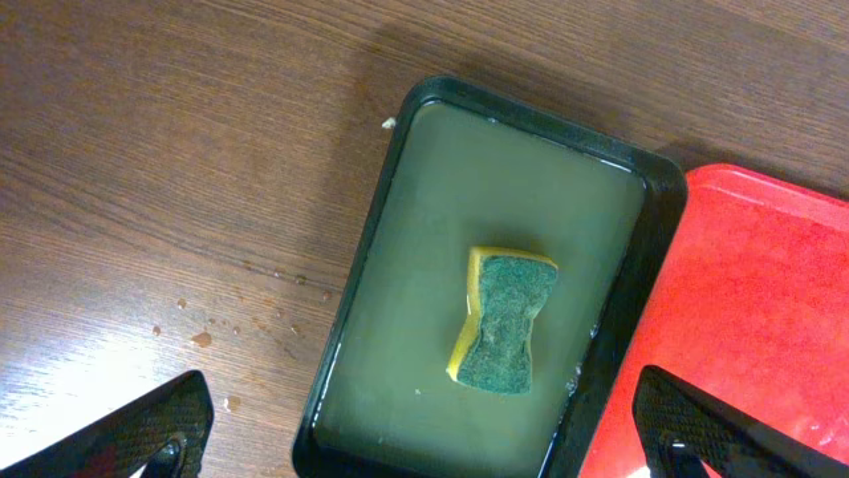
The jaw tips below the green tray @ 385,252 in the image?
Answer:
Yes.
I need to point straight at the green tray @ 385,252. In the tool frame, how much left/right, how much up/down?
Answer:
Left: 29 mm, then down: 67 mm.
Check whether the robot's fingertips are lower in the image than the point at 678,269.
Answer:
Yes.
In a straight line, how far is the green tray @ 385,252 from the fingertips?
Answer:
207 mm.
